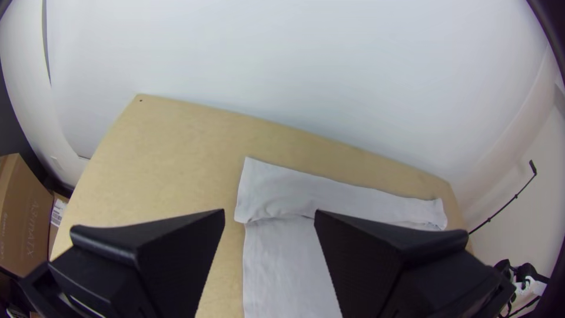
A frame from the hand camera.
Operator: Along the viewing direction, how far away is point (418, 151), in millimeters?
Robot: about 594 mm
Operator: What's the distance from my viewpoint to point (281, 56), in millimeters?
Robot: about 373 mm
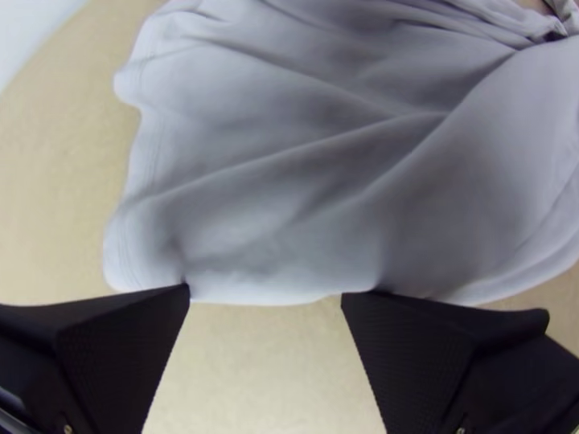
Operator: Along the viewing direction, how far away is point (376, 366), in millimeters?
Robot: about 82 mm
Operator: What's the distance from my viewpoint to the t-shirt at pixel (348, 161), in millimeters?
Robot: about 112 mm
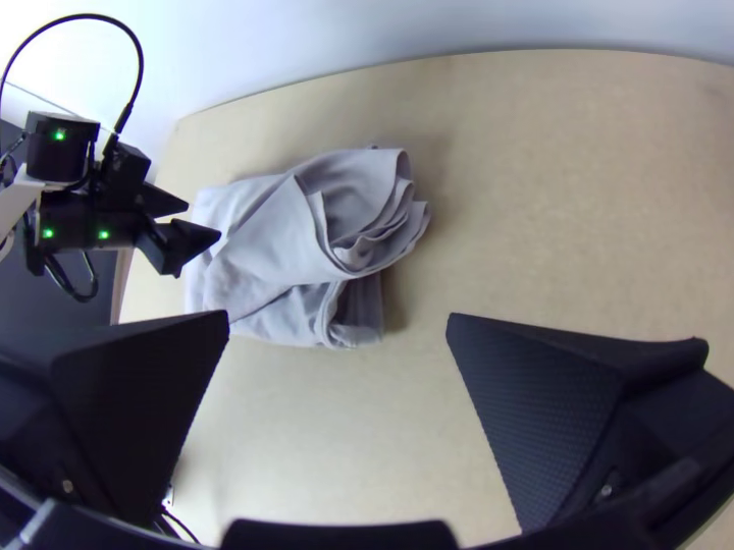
Operator: Along the viewing direction, how far away is the shirt at pixel (291, 245), in millimeters?
Robot: about 297 mm
Operator: What's the distance from my viewpoint to point (461, 485), in millimeters?
Robot: about 243 mm
